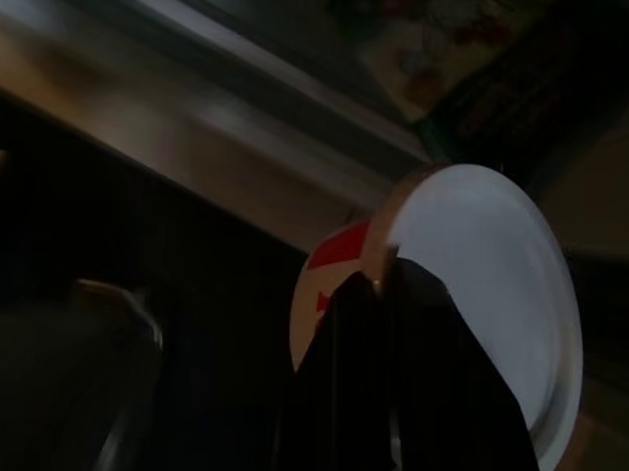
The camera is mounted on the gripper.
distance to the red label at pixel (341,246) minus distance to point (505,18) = -0.17 m
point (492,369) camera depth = 0.08 m
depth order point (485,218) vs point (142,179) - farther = point (142,179)
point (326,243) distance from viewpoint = 0.15 m
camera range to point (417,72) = 0.32 m
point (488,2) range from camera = 0.31 m
